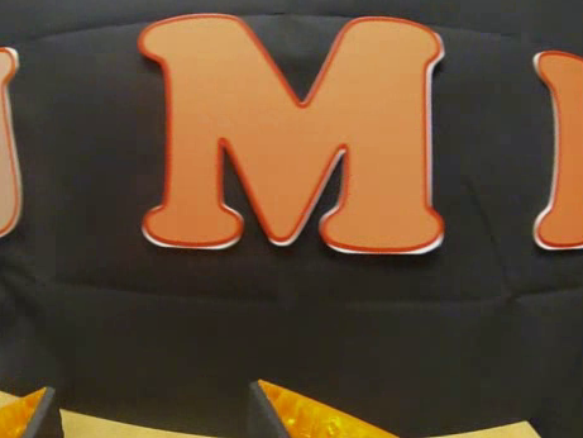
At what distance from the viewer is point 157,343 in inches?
20.33

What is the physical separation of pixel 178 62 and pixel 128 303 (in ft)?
1.187

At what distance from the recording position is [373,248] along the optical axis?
481 mm

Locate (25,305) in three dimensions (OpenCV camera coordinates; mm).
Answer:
(-391, 157, 503)

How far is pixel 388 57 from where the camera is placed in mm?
444

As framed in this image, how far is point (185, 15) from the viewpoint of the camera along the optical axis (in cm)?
43.1

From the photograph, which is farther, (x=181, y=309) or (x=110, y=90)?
(x=181, y=309)

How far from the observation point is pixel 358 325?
508 mm

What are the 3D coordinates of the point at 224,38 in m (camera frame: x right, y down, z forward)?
(-0.064, -0.243, 0.437)

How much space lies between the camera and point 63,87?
0.447 metres

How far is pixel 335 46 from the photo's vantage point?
1.447ft

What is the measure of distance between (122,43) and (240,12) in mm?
160

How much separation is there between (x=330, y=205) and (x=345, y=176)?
1.62 inches

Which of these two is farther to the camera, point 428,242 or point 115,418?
point 115,418

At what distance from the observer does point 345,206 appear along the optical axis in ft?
1.541

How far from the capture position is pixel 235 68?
442 mm

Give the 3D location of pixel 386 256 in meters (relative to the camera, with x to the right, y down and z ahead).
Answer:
(0.119, 0.050, 0.486)

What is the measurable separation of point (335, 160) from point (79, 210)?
334mm

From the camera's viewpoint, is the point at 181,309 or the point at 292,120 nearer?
the point at 292,120

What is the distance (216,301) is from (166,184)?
0.180 metres

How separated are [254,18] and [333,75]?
0.402ft
